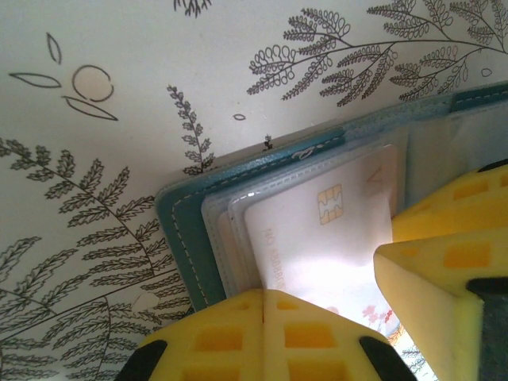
Quick one: fingertip distance to the pale credit card at (333, 238) in centimeters?

Around 3.0 centimeters.

